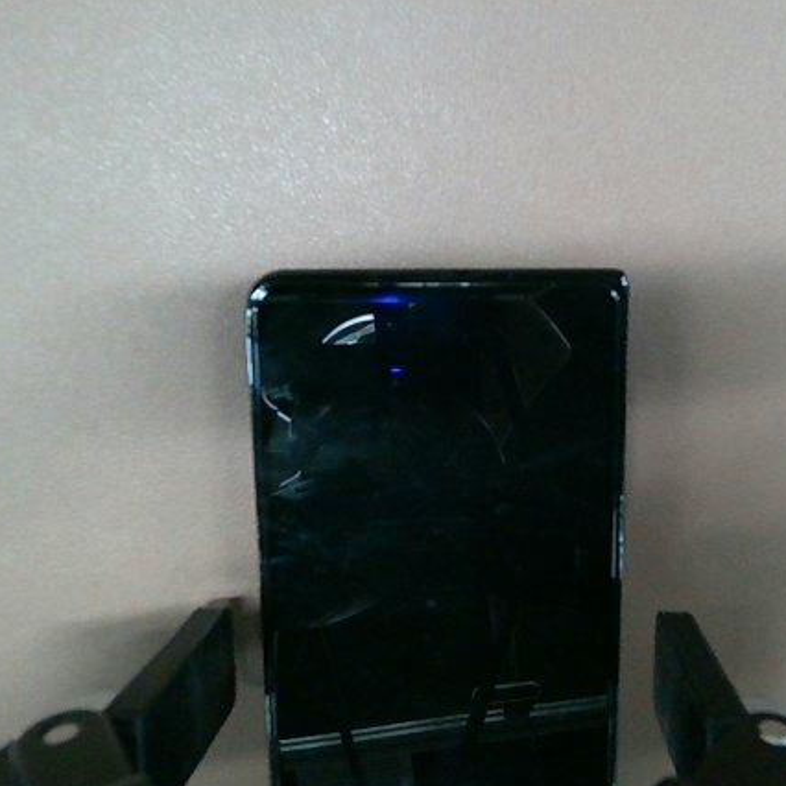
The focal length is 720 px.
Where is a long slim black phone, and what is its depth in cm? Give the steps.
Location: (436, 499)
Edge pixels: (259, 530), (624, 530)
Apparent size = 624 - 259 = 365 px
Real size ≈ 6.8 cm
Distance = focal length × real size / apparent size = 720 × 6.8 / 365 = 13.4 cm
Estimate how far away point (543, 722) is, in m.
0.139
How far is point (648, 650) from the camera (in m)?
0.157
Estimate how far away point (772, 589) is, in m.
0.157
